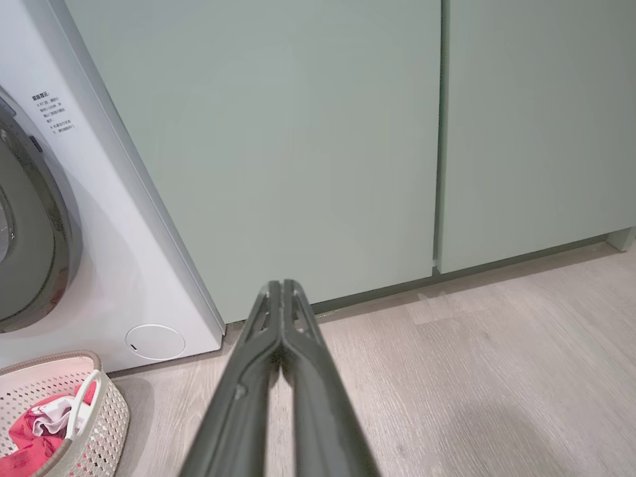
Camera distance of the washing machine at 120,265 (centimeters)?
50.3cm.
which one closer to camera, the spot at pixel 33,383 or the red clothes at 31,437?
The red clothes at 31,437.
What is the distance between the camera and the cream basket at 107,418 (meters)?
0.489m.
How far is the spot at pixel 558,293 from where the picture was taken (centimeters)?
68.4cm.
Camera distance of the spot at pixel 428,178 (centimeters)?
54.2cm.
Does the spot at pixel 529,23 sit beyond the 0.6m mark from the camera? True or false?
False.
